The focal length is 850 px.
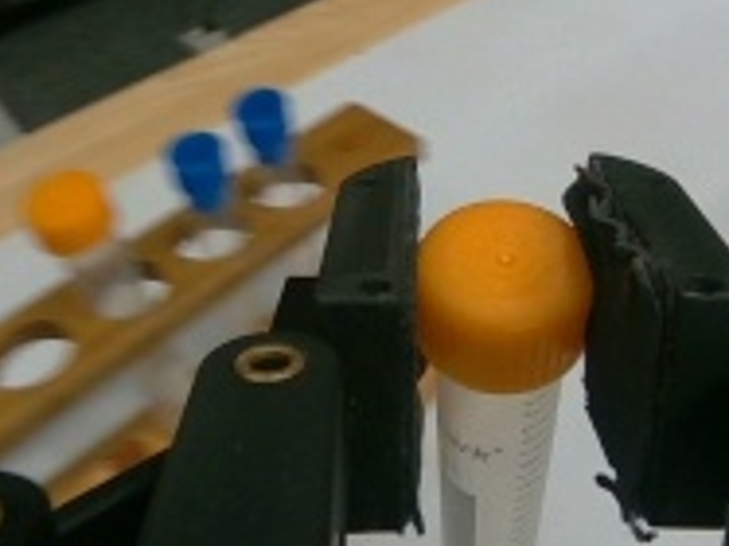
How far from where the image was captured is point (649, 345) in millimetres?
76

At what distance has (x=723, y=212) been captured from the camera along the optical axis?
0.36 m

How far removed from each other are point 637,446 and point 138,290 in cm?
18.1

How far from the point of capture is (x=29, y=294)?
365 millimetres

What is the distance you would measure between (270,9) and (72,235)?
1574 millimetres

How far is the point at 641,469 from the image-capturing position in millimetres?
80

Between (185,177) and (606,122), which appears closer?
(185,177)

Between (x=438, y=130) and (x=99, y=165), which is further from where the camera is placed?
(x=99, y=165)

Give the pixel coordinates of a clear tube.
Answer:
(497, 512)

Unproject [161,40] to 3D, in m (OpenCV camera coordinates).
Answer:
(-0.395, -0.456, 1.648)

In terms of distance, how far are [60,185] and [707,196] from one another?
279mm

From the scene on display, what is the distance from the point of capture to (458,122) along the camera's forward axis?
0.42 m

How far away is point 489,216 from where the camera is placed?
0.10 meters

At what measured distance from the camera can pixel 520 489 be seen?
114mm

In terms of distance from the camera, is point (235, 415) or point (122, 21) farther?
point (122, 21)

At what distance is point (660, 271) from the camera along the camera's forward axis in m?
0.08

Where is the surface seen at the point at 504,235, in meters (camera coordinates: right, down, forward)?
(0.016, -0.004, 0.094)
